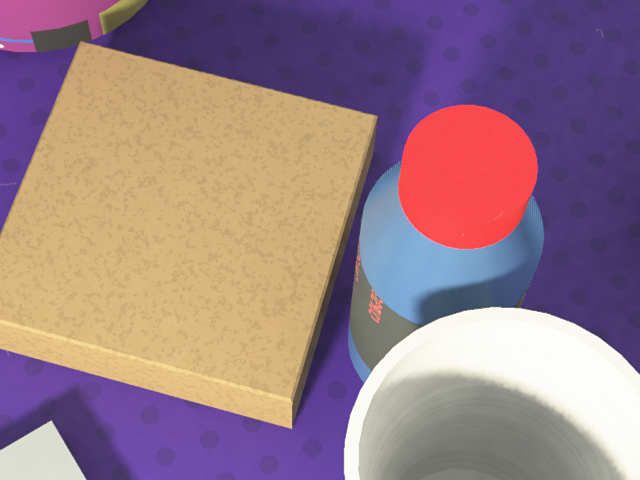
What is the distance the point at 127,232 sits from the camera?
0.39 meters

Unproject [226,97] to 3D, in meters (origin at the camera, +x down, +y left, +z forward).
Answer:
(-0.043, 0.028, 0.407)

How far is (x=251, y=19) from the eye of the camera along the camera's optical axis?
1.472ft

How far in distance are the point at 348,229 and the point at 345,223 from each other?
17 millimetres

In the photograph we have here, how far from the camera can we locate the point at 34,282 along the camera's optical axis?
38.0 centimetres

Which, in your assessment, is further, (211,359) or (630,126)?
(630,126)

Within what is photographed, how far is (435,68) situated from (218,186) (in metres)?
0.09

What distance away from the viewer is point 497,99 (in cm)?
43.8

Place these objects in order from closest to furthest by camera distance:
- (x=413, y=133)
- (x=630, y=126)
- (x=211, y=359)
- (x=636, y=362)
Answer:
1. (x=413, y=133)
2. (x=211, y=359)
3. (x=636, y=362)
4. (x=630, y=126)

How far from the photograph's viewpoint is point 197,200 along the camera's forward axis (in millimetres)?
392

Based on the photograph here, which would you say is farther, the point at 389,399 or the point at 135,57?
the point at 135,57

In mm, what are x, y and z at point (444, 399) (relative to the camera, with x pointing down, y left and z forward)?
(40, -31, 340)

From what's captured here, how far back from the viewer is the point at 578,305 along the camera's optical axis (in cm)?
40.9

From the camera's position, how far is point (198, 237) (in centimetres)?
38.7

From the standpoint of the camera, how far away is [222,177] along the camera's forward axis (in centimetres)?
39.5

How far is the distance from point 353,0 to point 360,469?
0.660 feet

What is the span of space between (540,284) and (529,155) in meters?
0.12
